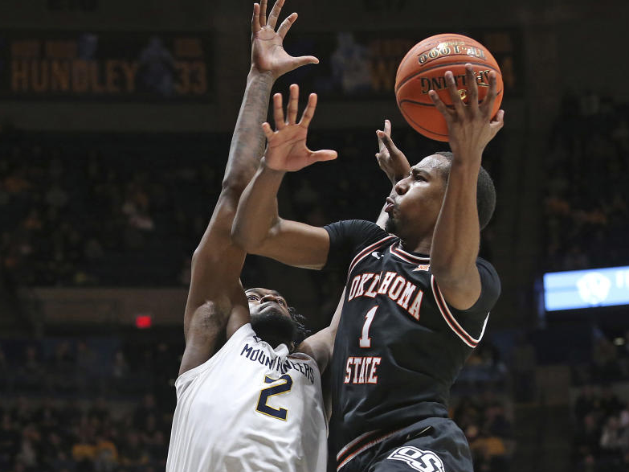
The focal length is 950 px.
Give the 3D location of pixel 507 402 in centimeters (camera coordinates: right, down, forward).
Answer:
(301, 260, 1475)

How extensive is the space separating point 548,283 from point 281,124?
515 inches

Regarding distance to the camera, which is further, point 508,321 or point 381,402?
point 508,321

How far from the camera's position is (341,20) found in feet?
65.5

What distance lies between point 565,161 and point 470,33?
312cm

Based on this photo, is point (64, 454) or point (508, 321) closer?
point (64, 454)

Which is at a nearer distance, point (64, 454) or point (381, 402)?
point (381, 402)

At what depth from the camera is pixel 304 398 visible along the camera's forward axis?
13.1ft

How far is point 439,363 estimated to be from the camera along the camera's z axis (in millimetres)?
3555

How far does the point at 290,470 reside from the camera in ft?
12.3

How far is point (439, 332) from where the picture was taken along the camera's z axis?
355cm

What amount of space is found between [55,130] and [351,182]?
239 inches

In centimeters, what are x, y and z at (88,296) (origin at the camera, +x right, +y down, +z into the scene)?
(-376, 100, 1591)

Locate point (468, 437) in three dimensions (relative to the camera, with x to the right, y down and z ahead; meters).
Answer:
(2.18, 2.85, 13.37)

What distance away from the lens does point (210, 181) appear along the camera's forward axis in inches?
730

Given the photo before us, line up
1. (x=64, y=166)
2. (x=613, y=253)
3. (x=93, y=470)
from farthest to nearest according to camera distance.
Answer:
(x=64, y=166) → (x=613, y=253) → (x=93, y=470)

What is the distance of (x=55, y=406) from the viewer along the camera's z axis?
13.9m

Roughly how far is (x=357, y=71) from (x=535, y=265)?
5.16 meters

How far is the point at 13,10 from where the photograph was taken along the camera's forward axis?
767 inches

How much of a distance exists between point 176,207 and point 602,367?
8447 millimetres

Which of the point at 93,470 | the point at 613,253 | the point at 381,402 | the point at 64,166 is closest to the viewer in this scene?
the point at 381,402

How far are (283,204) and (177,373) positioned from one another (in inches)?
211

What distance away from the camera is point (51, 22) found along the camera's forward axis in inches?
768
